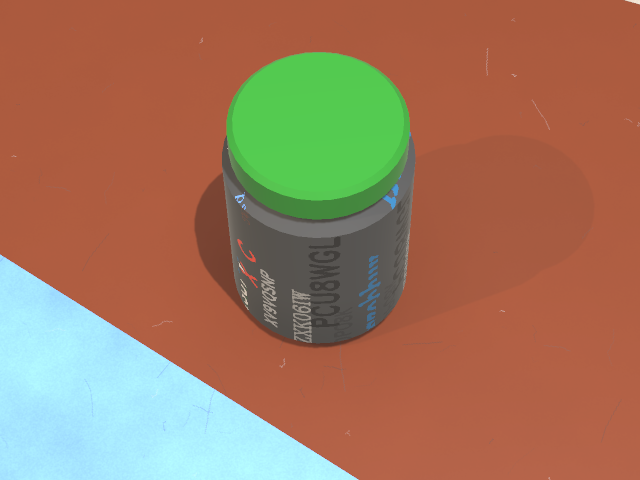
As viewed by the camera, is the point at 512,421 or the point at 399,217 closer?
the point at 399,217

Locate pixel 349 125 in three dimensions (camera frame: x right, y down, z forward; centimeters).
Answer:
(1.0, -3.7, 49.0)

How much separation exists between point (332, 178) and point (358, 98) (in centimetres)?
3.3

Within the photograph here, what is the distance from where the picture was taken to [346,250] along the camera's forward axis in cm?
50.0

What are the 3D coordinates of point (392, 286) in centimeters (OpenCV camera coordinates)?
(2.6, 1.7, 54.4)

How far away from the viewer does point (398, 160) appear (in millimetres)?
485

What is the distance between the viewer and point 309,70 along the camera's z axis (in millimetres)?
502

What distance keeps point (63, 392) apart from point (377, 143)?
15.4 cm

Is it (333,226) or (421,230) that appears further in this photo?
(421,230)

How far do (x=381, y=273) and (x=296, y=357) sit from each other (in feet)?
0.173

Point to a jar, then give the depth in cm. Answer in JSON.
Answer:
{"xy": [319, 195], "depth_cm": 47.7}

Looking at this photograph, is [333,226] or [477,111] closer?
[333,226]

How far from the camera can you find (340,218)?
1.608ft

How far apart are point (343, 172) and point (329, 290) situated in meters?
0.056

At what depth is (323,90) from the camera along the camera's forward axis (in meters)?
0.498

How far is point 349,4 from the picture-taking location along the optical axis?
2.116 ft

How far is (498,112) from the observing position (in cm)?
61.4

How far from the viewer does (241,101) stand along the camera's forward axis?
49.5 cm
